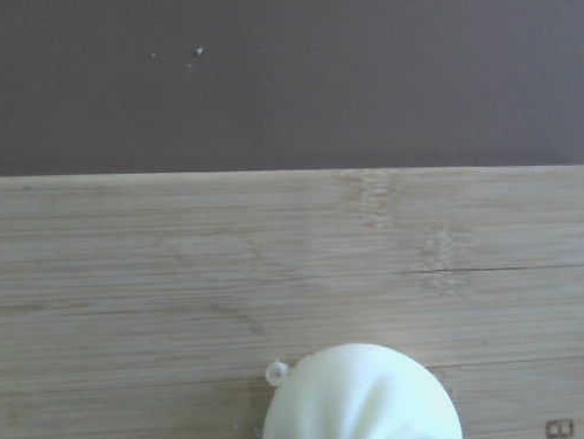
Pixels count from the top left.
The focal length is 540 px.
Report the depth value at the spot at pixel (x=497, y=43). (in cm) About 19.4 cm.
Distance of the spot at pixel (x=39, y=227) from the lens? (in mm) About 167 mm.
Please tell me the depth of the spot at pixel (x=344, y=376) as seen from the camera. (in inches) About 5.5 in.
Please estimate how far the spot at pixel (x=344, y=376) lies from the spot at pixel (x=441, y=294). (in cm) About 5.4 cm.
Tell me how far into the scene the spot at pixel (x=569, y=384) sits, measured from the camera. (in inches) About 7.0 in.
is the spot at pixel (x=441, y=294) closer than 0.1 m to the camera No.
